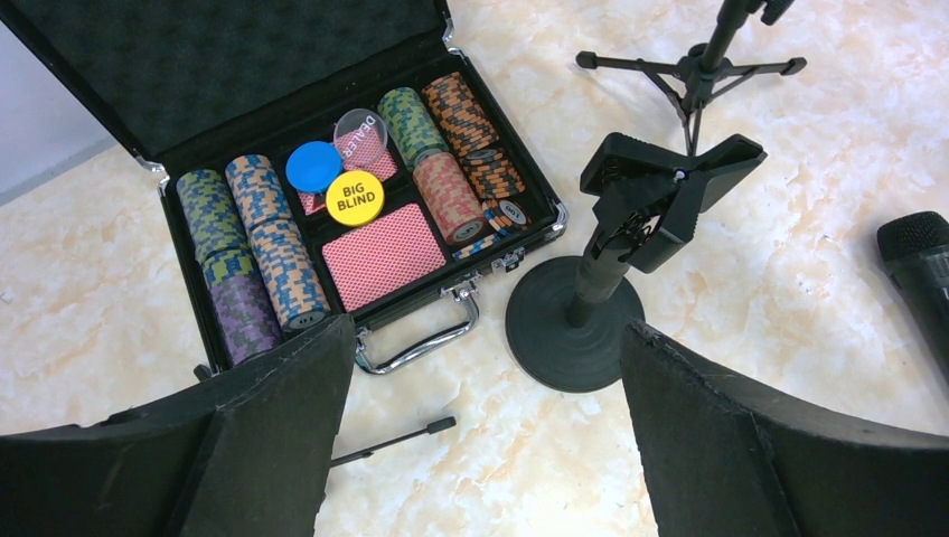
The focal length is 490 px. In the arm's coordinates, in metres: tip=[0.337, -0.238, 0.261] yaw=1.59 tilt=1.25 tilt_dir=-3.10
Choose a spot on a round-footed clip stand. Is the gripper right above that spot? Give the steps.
Round-footed clip stand: at (567, 355)
Spot straight below the gripper: (506, 410)
Error right in the picture ≈ 0.048 m
Error up in the picture ≈ 0.039 m
Picture right, in the arm's axes = (cos(yaw), sin(yaw)) = (cos(1.59), sin(1.59)) = (-0.019, 1.000)
Picture up, in the arm's axes = (-sin(yaw), cos(yaw)) = (-1.000, -0.019)
Move = error right × picture right + error up × picture up = 0.048 × (-0.019, 1.000) + 0.039 × (-1.000, -0.019) = (-0.040, 0.047) m
Goal = tip + move = (0.337, -0.238) + (-0.040, 0.047) = (0.297, -0.191) m
Length of the move = √((-0.040)² + 0.047²) = 0.062 m
Lined up (within 0.02 m)? 0.062 ≥ 0.02, so no
